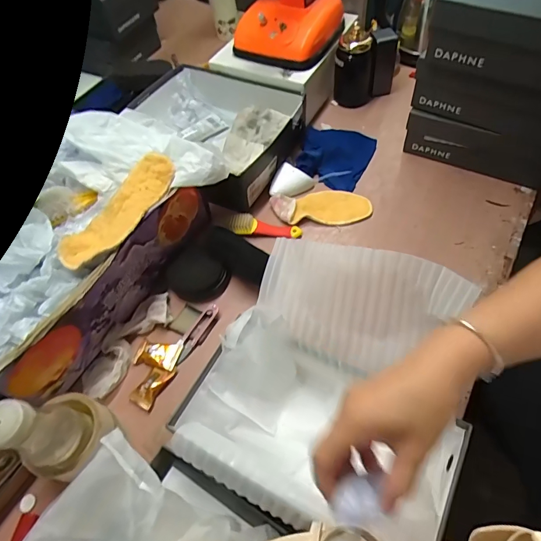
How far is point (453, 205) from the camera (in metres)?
0.686

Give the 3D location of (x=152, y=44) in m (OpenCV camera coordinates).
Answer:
(-0.309, -0.595, 1.028)

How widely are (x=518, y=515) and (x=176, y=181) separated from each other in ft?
2.067

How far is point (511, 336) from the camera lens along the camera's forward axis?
292 millimetres

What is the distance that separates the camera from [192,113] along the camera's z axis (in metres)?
0.845

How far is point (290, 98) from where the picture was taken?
0.776 m

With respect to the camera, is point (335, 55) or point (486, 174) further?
point (335, 55)

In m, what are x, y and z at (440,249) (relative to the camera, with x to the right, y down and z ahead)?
(0.283, -0.035, 0.651)

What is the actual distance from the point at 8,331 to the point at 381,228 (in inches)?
21.87

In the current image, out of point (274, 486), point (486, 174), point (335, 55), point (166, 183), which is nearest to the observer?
point (274, 486)

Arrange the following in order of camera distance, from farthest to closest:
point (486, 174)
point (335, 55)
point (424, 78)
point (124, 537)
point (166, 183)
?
1. point (335, 55)
2. point (486, 174)
3. point (424, 78)
4. point (166, 183)
5. point (124, 537)

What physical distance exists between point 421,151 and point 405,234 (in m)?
0.197

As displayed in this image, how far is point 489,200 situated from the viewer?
0.691 meters

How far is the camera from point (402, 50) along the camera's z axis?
0.896 meters

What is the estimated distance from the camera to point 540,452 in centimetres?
53.2

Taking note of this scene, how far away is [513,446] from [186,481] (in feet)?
1.430

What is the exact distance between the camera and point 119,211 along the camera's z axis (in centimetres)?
55.8

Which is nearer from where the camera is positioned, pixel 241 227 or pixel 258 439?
pixel 258 439

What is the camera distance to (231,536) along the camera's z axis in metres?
0.437

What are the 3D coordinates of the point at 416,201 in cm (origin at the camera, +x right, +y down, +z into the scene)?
(26.2, -12.5, 70.1)

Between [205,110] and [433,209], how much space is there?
52.8 cm

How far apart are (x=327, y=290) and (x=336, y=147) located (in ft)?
1.221

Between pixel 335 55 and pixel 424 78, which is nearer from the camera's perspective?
pixel 424 78
